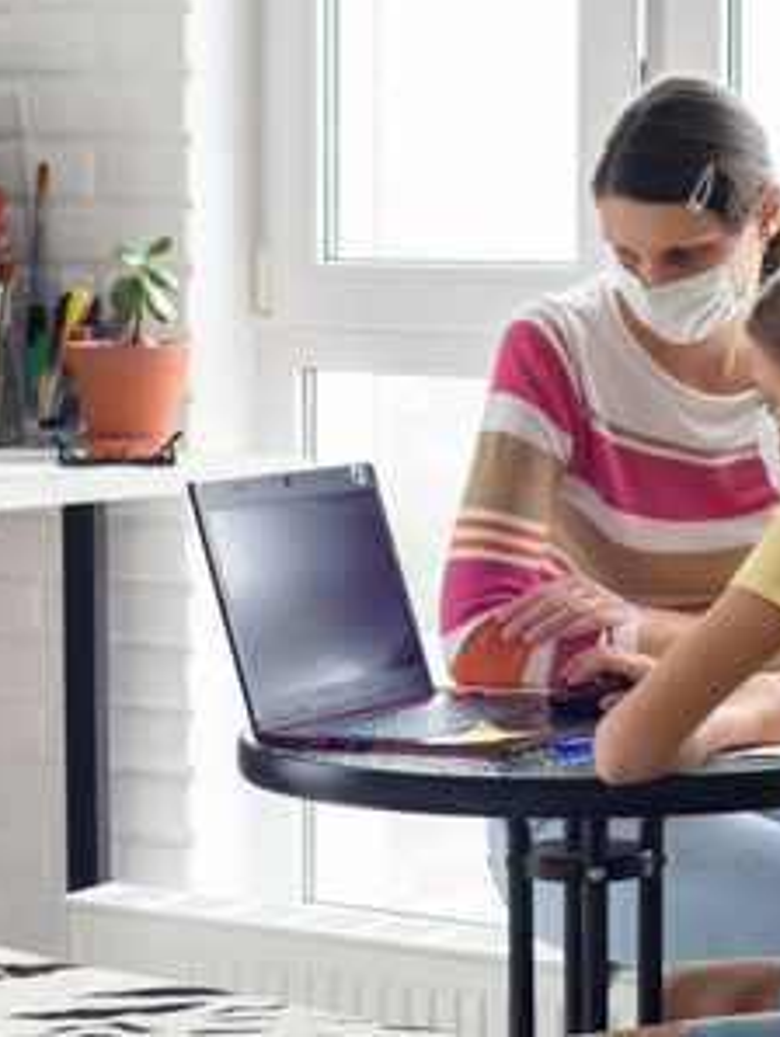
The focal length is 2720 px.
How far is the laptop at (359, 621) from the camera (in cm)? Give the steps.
Endpoints: (246, 717), (589, 717)
True size ≈ 28.1 cm
Size in pixels = 589 − 246 = 343 px
Distance = focal length × true size / size in pixels = 2720 × 28.1 / 343 = 222.8 cm
